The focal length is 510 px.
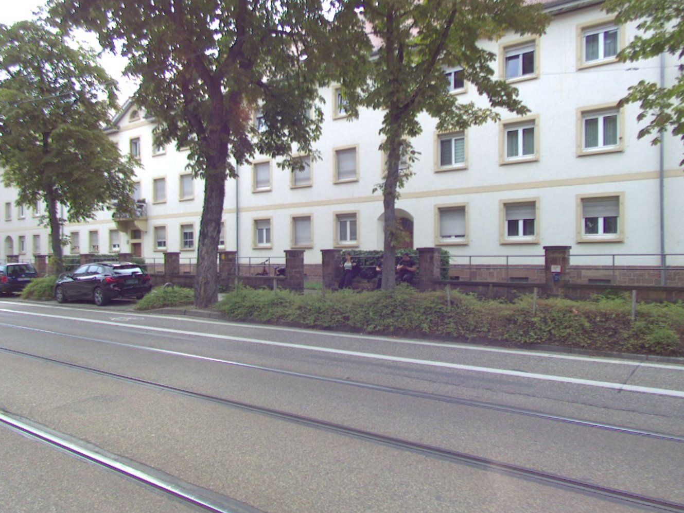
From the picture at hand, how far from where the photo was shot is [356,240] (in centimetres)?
2385

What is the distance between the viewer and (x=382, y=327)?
10.4 metres

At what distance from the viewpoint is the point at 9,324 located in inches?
464

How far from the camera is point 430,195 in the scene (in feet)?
71.5

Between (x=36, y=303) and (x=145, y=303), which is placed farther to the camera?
(x=36, y=303)

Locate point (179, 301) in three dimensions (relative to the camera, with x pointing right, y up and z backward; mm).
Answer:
(-5052, -1364, -15833)

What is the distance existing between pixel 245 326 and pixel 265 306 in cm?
106

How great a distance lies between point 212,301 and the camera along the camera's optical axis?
14.7 meters

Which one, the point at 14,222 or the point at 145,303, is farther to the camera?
the point at 14,222

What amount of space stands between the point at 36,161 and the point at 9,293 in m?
6.36

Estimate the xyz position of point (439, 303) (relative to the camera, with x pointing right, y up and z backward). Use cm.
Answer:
(194, -92, -1029)

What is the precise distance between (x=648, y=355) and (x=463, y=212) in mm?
13713

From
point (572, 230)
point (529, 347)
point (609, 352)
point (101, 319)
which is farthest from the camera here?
point (572, 230)

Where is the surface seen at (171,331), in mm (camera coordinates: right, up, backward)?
(-3624, -1536, -10777)

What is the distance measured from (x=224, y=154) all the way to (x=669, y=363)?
11.7 meters

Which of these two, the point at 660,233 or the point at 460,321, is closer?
the point at 460,321

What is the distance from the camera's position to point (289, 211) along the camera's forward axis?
26.3 m

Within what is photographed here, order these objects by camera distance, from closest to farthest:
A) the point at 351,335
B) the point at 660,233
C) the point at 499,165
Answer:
1. the point at 351,335
2. the point at 660,233
3. the point at 499,165

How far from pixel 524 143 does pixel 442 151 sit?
323 centimetres

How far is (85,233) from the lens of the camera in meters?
37.8

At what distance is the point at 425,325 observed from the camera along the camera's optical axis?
9935mm

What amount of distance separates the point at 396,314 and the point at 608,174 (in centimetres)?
1158

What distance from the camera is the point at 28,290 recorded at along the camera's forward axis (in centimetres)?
2029
